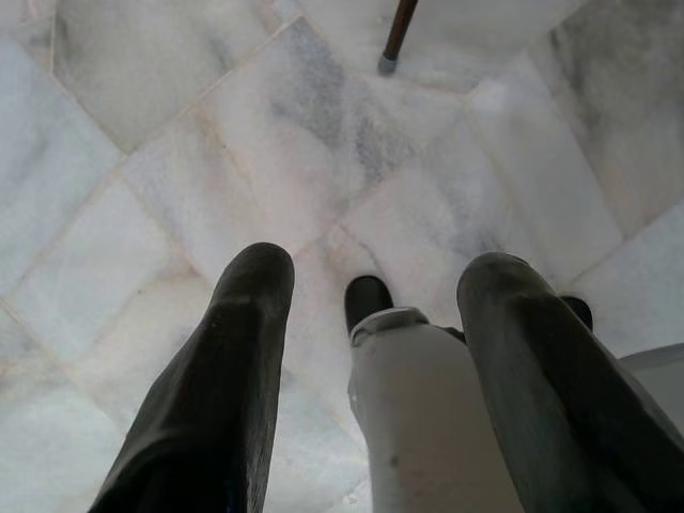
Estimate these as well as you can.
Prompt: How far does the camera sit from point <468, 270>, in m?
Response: 0.104 meters from the camera.

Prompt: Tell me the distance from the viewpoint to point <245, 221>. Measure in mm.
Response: Its depth is about 613 millimeters.

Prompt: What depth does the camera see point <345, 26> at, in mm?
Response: Roughly 605 millimeters from the viewpoint.

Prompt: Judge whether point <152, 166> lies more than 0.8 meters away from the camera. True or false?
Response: false

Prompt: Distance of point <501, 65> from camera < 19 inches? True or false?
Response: false

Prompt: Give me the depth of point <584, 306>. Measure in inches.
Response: 23.7 inches or so.

